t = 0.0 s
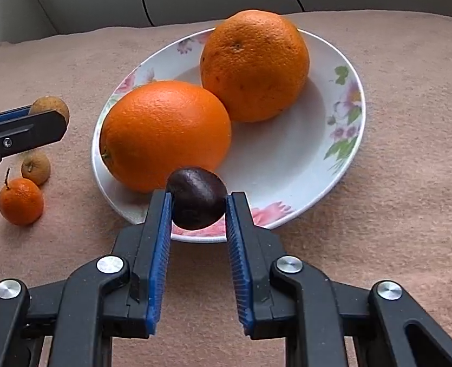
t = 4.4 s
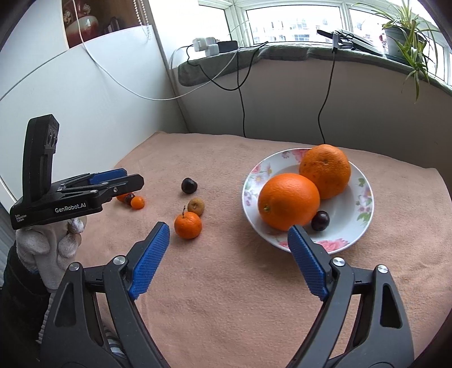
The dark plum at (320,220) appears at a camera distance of 0.176 m.
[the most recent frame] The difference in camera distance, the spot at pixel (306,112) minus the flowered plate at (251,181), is 0.159 m.
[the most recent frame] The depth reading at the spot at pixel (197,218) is 0.225 m.
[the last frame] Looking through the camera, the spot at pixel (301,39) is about 0.793 m away.
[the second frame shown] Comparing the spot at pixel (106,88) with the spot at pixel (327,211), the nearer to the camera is the spot at pixel (327,211).
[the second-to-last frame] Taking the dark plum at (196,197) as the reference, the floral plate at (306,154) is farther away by 0.069 m.
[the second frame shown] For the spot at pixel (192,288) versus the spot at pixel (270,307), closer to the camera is the spot at pixel (270,307).
